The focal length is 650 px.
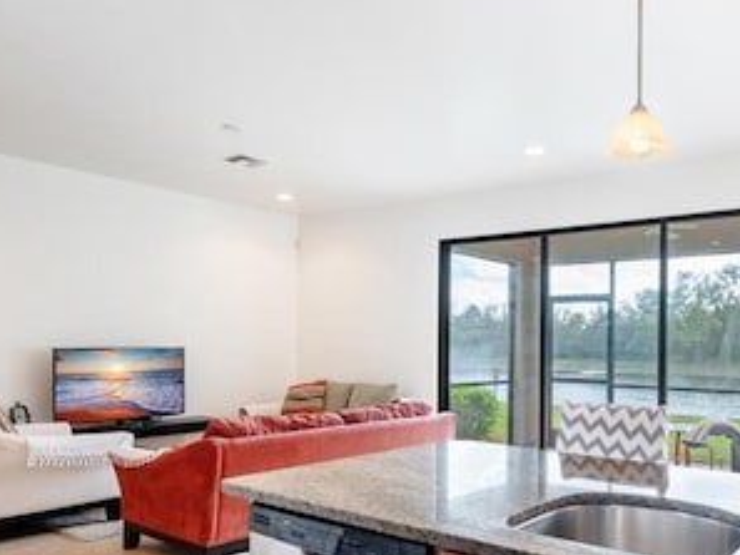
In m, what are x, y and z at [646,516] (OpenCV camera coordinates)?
(0.72, 0.62, 1.54)

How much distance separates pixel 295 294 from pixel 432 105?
425cm

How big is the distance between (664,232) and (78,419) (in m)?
5.21

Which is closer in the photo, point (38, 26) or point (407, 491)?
point (407, 491)

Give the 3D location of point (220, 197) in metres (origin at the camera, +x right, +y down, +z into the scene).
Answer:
(-1.46, -0.79, 7.48)

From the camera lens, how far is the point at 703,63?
131 inches

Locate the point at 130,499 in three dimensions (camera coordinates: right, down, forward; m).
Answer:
(-1.39, 1.37, 4.23)

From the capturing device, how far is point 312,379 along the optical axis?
7.81m

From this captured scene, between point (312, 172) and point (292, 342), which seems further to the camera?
point (292, 342)

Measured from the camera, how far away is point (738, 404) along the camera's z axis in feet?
15.2

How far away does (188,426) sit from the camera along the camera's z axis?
253 inches

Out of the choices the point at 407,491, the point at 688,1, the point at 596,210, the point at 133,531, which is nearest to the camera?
the point at 407,491

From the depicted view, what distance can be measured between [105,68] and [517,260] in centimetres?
372

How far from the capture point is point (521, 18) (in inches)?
122

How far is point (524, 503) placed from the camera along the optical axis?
1511 millimetres

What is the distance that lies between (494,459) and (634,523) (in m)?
0.59

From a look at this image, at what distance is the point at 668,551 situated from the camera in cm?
150

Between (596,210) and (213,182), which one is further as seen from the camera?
(213,182)

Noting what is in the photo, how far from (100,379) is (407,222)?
3235 millimetres

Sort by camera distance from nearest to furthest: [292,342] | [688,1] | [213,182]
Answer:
[688,1] < [213,182] < [292,342]

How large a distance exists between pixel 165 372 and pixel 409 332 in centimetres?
236

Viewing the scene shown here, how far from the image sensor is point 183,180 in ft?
22.2

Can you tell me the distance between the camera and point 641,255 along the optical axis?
5377 mm
